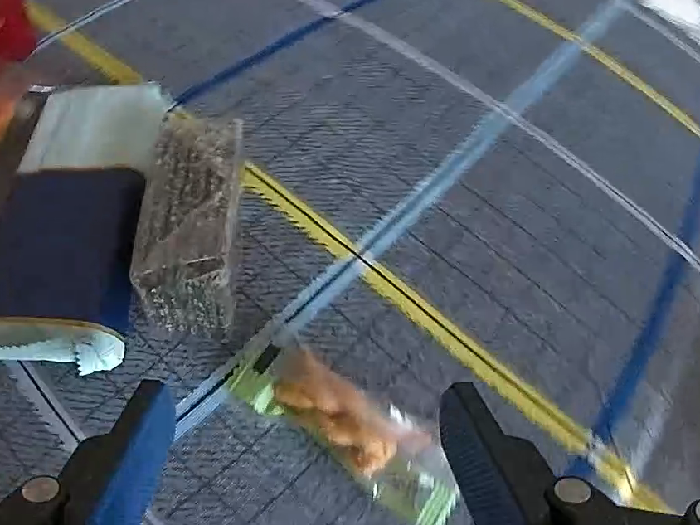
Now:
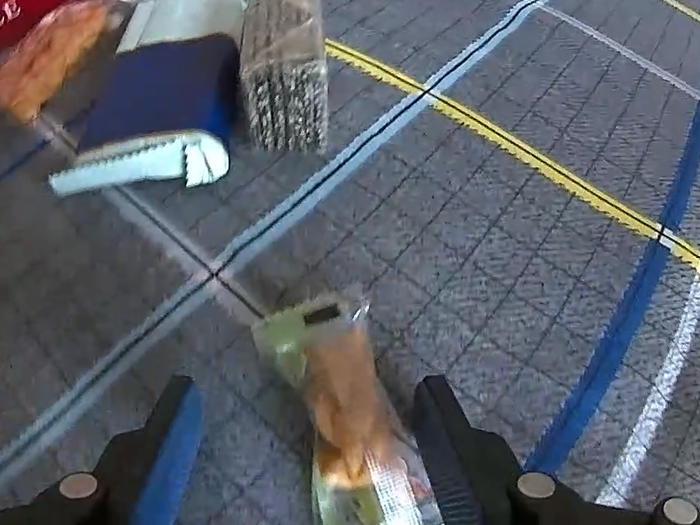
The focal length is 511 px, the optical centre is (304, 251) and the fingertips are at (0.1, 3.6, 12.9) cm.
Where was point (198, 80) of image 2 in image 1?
[94, 241]
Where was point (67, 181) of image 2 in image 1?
out of view
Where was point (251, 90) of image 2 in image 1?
[143, 292]
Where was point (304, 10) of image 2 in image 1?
[216, 171]
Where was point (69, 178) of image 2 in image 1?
out of view
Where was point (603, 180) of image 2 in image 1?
[543, 377]
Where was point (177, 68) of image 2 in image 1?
[74, 216]
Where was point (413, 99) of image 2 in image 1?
[341, 267]
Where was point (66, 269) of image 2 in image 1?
out of view
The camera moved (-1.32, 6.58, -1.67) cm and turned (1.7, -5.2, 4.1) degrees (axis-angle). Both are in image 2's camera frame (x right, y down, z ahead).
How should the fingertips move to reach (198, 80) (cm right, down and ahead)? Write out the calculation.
In image 1: (94, 241)
Lens distortion: small
With the camera's turn undone = (94, 241) rotated by (-1.7, 5.2, -4.1) degrees = (147, 269)
Parallax in y = 269 - 80 = 189 px
Pixels from centre = 269 - 251 = 18 px
Depth = (focal length · move down - pixels from centre · move ahead) / parallax = (511 · 6.58 - 18 · (-1.67)) / 189 = (3362.38 - (-30.06)) / 189 = 3392.44 / 189 = 17.9 cm
Right of the camera ≈ -3.9 cm
Down from the camera ≈ -6.4 cm
From the fingertips = (right, down, depth) - fingertips = (-3.9, -6.4, 17.9) - (0.1, 3.6, 12.9) = (-4.0, -10.0, 5.0) cm
Between the fingers? no
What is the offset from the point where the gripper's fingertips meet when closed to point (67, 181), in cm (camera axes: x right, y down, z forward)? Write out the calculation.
In image 1: out of view, so can't triangulate
Estimated depth ≈ 15.9 cm
Right of the camera ≈ -8.0 cm
Down from the camera ≈ -2.4 cm
From the fingertips = (right, down, depth) - fingertips = (-8.0, -2.4, 15.9) - (0.1, 3.6, 12.9) = (-8.1, -6.0, 3.0) cm
Between the fingers? no
